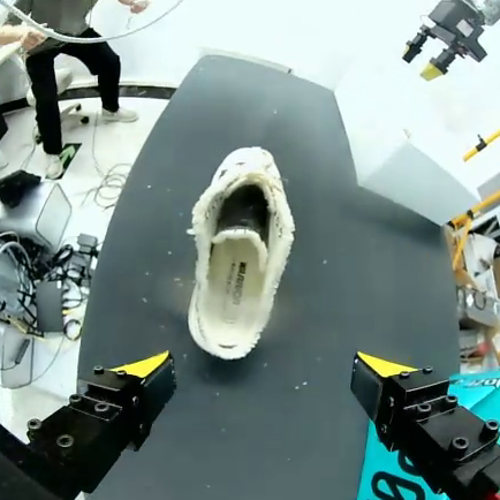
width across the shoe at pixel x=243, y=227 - 80 mm
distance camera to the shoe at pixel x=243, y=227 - 215 mm
